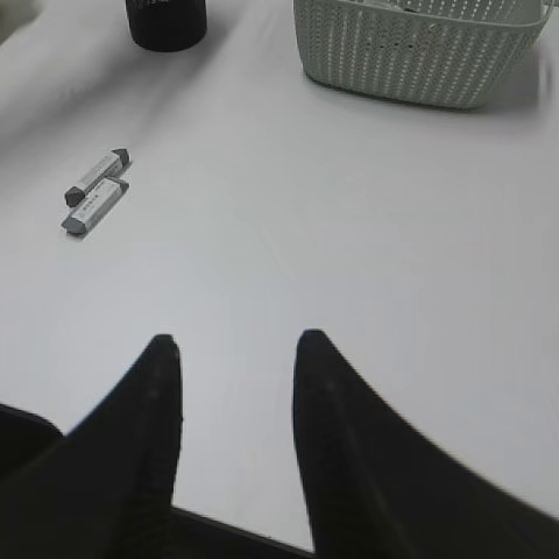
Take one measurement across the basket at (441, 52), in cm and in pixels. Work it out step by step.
Physical size: about 17.1 cm
Opposite edges: (299, 54), (522, 54)
Size in pixels = 522 - 299 = 223 px
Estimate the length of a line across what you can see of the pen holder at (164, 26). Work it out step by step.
Physical size: about 7.1 cm
Opposite edges: (129, 26), (206, 26)
Size in pixels = 206 - 129 = 77 px
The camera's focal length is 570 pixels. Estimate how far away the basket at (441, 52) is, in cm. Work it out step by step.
Depth = focal length * physical size / size in pixels = 570 * 17.1 / 223 = 43.7 cm
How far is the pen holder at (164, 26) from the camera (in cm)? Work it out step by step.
Depth = focal length * physical size / size in pixels = 570 * 7.1 / 77 = 52.6 cm
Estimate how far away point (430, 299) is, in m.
0.369
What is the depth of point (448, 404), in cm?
32.8
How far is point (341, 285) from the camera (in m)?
0.375
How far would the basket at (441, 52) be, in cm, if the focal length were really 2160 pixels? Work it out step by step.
Depth = focal length * physical size / size in pixels = 2160 * 17.1 / 223 = 165.6 cm
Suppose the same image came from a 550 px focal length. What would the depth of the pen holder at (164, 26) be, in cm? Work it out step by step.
Depth = focal length * physical size / size in pixels = 550 * 7.1 / 77 = 50.7 cm
